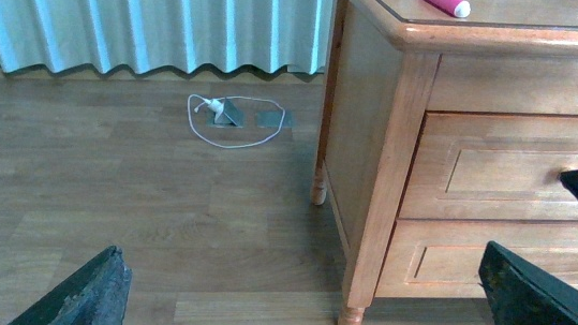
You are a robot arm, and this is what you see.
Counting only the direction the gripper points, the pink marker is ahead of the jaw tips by 0.370 m.
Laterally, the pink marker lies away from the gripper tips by 0.179 m right.
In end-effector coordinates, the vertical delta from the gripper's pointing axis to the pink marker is 0.007 m up.
